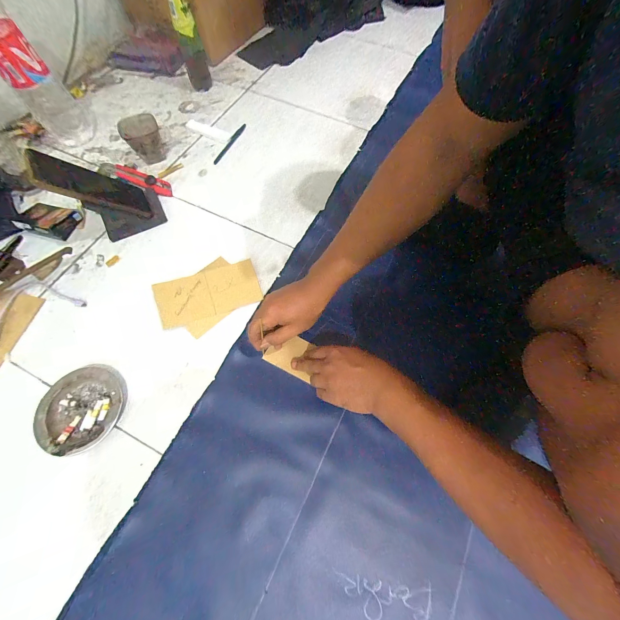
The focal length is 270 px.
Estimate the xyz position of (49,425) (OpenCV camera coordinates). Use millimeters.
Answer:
(-370, 164, 382)

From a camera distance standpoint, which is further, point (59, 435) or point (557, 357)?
point (59, 435)

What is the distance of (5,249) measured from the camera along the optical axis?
0.497 meters

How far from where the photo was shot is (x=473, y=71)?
0.220 m

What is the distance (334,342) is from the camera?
379mm

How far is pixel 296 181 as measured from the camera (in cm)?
59.3

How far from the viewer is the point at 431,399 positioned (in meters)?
0.286

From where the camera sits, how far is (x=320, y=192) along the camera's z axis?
58.4 cm

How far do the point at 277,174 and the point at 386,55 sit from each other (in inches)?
23.13

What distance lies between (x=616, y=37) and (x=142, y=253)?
630 mm

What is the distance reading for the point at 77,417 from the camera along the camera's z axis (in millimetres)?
389

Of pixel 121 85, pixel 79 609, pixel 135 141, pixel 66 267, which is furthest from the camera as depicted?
pixel 121 85

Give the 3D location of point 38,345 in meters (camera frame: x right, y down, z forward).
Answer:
(-0.442, 0.057, 0.436)

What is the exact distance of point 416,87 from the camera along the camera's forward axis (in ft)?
2.331

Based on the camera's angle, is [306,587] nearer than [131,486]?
Yes

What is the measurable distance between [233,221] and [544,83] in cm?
48.0

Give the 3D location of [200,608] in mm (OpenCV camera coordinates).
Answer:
(-134, 366, 329)

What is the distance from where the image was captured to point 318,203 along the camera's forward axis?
57.2 centimetres

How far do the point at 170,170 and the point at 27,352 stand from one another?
432mm

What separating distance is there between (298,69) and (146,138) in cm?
48.3

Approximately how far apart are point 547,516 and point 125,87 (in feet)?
3.677

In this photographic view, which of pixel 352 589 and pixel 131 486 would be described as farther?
pixel 131 486

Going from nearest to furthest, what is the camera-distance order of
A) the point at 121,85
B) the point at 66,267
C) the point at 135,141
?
the point at 66,267 → the point at 135,141 → the point at 121,85
